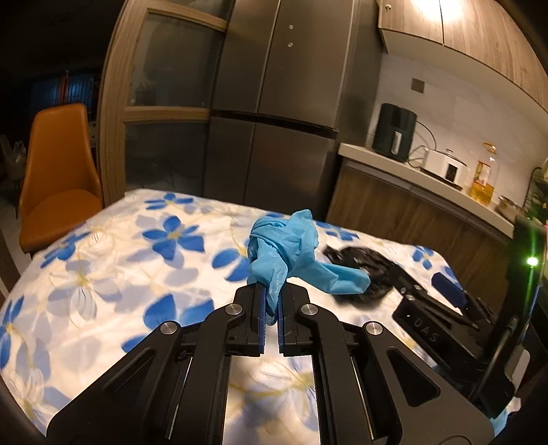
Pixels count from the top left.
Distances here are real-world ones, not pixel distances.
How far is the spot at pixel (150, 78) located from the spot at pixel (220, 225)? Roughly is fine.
roughly 93 centimeters
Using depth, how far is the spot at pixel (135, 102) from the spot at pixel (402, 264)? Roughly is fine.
roughly 117 centimeters
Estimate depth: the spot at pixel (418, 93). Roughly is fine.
roughly 90 centimeters
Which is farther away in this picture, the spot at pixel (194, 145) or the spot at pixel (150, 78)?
the spot at pixel (194, 145)
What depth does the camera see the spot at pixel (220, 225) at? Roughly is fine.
roughly 34 centimeters
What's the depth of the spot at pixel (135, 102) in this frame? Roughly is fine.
roughly 72 centimeters
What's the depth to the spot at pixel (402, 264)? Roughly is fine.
roughly 36 centimeters
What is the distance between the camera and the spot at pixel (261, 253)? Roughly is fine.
roughly 11 centimeters
